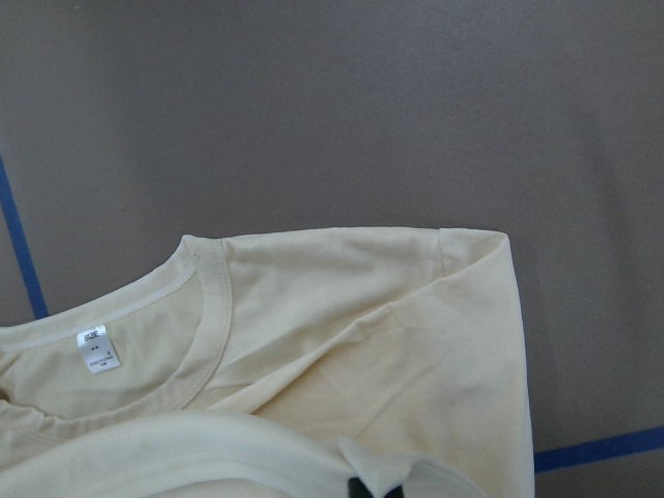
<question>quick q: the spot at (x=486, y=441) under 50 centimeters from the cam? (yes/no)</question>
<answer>yes</answer>
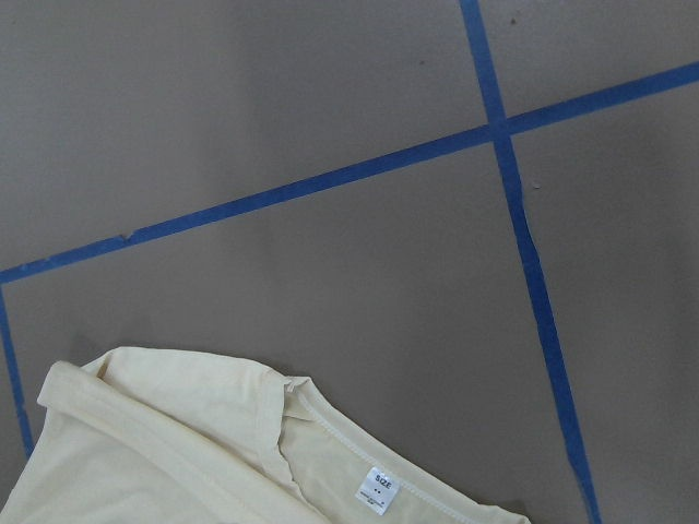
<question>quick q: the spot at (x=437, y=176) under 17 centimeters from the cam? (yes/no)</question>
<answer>no</answer>
